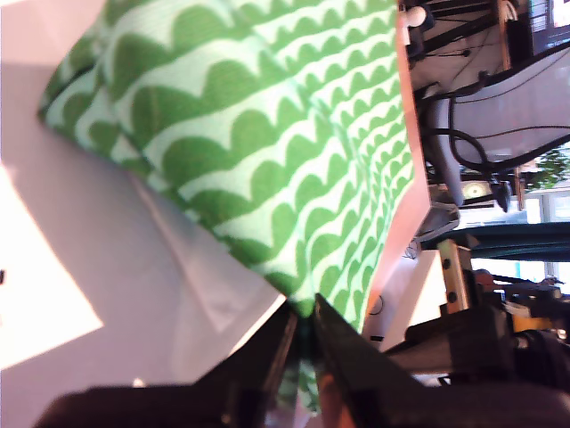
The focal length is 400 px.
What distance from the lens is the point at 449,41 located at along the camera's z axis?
2.85 meters

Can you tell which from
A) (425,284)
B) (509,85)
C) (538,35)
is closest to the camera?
(425,284)

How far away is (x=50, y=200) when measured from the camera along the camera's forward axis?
12.2 centimetres

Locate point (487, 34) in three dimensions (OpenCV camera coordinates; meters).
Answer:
(1.344, -1.262, 2.769)

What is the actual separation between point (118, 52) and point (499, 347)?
0.19 m

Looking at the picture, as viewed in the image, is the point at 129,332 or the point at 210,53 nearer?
the point at 210,53

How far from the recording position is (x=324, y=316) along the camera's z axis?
0.11 m

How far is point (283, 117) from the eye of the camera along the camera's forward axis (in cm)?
12.3

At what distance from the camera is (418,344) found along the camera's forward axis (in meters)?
0.19

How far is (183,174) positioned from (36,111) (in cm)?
5.4

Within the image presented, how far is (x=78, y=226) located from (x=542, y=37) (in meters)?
3.11

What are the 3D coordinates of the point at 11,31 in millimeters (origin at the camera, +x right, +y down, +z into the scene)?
(-80, -54, 115)

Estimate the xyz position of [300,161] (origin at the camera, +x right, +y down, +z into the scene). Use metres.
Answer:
(0.003, -0.020, 0.138)

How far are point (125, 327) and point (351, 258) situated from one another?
99 mm

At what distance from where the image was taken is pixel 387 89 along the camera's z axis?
0.803ft

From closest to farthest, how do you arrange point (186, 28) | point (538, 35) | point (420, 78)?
1. point (186, 28)
2. point (538, 35)
3. point (420, 78)

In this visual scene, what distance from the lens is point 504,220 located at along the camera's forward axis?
3.40 meters

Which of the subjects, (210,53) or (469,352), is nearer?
(210,53)

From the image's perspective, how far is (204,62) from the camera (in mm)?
99

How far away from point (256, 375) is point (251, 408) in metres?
0.02

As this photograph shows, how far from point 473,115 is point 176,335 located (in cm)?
208.1

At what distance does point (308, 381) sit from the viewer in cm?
12.9

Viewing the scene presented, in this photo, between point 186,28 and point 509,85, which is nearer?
point 186,28
